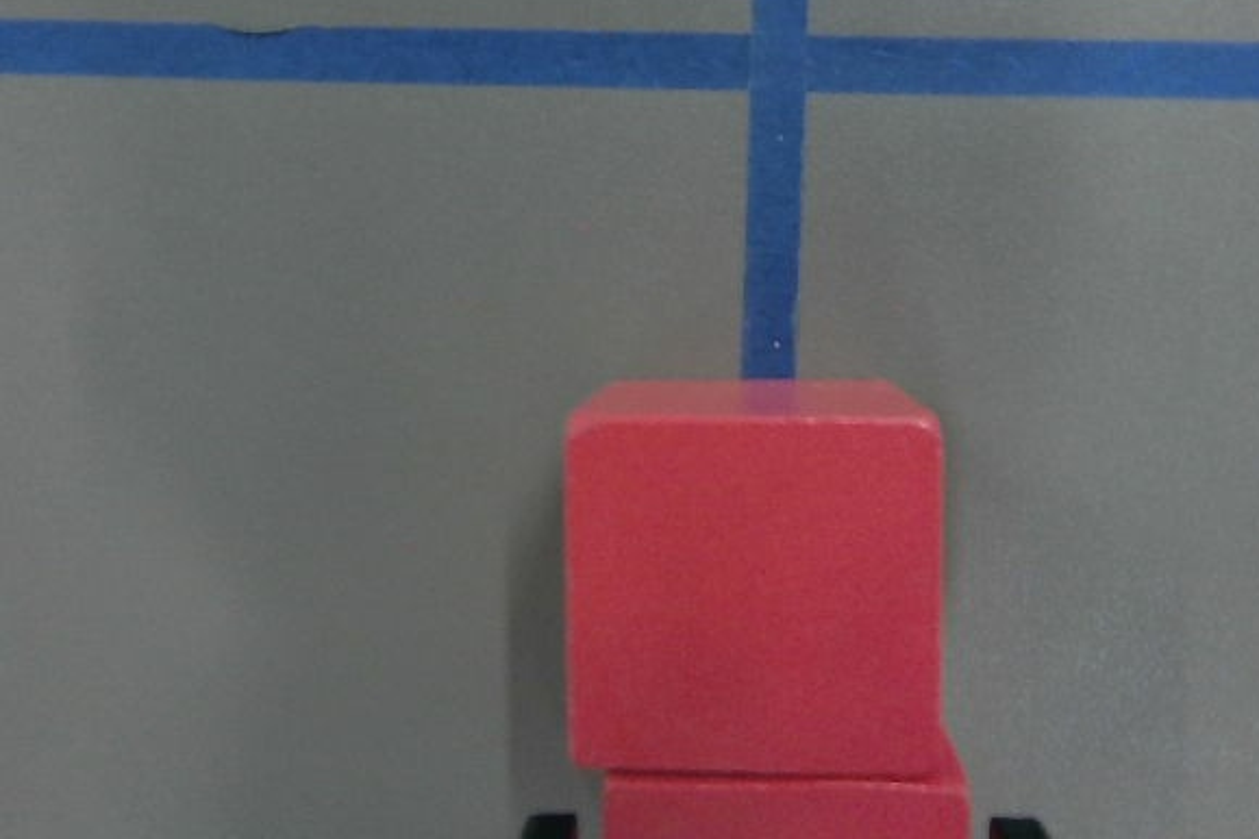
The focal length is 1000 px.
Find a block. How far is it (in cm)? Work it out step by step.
Position in the image: (755, 522)
Edge pixels: (569, 582), (941, 576)
Size in pixels = √((941 - 569)² + (582 - 576)²) = 372 px
Physical size ≈ 4.9 cm
Distance from the camera = focal length × physical size / size in pixels = 1000 × 4.9 / 372 = 13.2 cm
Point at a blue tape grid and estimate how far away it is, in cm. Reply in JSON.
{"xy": [770, 61], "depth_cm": 18.1}
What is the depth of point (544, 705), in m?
0.19
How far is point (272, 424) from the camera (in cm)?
19.0
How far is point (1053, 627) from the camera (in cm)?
18.4
